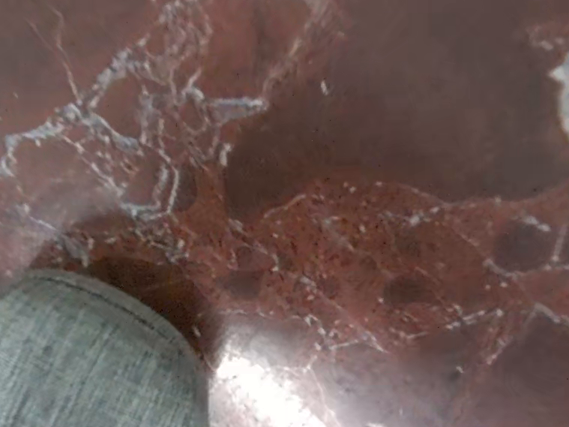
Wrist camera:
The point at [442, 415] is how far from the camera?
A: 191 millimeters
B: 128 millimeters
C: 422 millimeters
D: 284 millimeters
B
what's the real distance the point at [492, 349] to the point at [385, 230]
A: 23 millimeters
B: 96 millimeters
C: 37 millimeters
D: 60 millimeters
C
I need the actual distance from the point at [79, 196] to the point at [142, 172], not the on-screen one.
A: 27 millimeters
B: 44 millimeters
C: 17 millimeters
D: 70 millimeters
C
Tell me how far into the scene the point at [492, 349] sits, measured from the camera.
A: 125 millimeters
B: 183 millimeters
A
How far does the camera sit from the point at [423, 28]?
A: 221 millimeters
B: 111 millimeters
B
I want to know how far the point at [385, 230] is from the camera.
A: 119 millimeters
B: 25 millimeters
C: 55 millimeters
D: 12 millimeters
A
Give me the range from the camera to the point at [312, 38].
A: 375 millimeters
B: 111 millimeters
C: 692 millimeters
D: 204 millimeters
B
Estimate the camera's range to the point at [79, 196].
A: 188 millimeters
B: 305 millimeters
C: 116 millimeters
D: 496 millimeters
C
